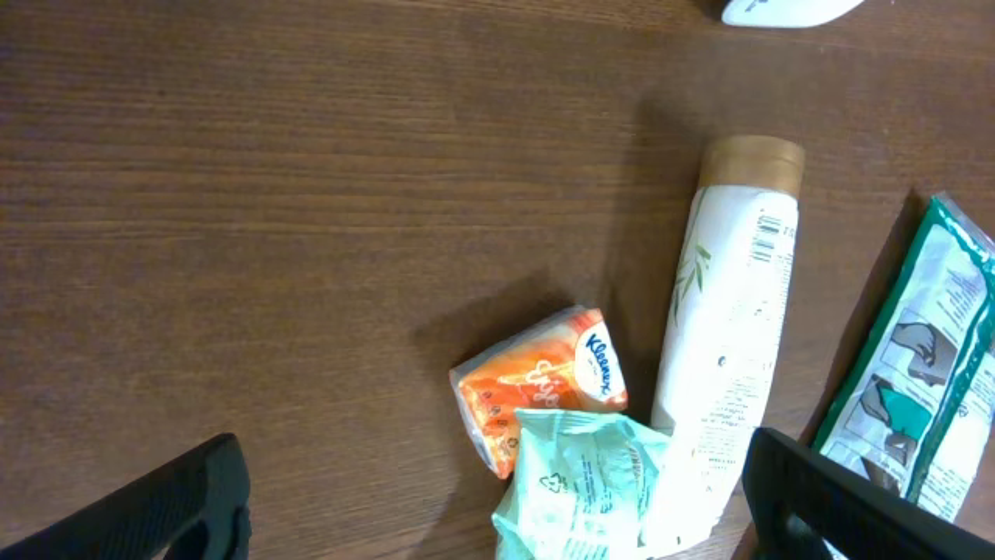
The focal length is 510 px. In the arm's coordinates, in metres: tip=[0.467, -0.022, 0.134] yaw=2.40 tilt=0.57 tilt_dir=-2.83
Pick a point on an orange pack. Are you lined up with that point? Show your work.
Orange pack: at (551, 367)
Where the gripper would land: (403, 362)
Gap right in the image ~ 0.062 m
Gap up in the image ~ -0.001 m
Image right, in the arm's axes = (cos(yaw), sin(yaw)) = (cos(2.40), sin(2.40)) = (-0.737, 0.675)
Image up, in the arm's axes = (-sin(yaw), cos(yaw)) = (-0.675, -0.737)
Move = gap right * image right + gap up * image up = 0.062 * (-0.737, 0.675) + (-0.001) * (-0.675, -0.737) = (-0.045, 0.043) m
Target = tip + move = (0.467, -0.022) + (-0.045, 0.043) = (0.422, 0.021) m
Length of the move = sqrt((-0.045)**2 + 0.043**2) = 0.062 m
Lined up (within 0.02 m)? 0.062 >= 0.02, so no
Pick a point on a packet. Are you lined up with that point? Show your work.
Packet: at (568, 515)
Where the gripper would land: (403, 362)
Gap right in the image ~ 0.065 m
Gap up in the image ~ -0.062 m
Image right, in the arm's axes = (cos(yaw), sin(yaw)) = (cos(2.40), sin(2.40)) = (-0.737, 0.675)
Image up, in the arm's axes = (-sin(yaw), cos(yaw)) = (-0.675, -0.737)
Move = gap right * image right + gap up * image up = 0.065 * (-0.737, 0.675) + (-0.062) * (-0.675, -0.737) = (-0.006, 0.090) m
Target = tip + move = (0.467, -0.022) + (-0.006, 0.090) = (0.461, 0.068) m
Length of the move = sqrt((-0.006)**2 + 0.090**2) = 0.090 m
Lined up (within 0.02 m)? 0.090 >= 0.02, so no
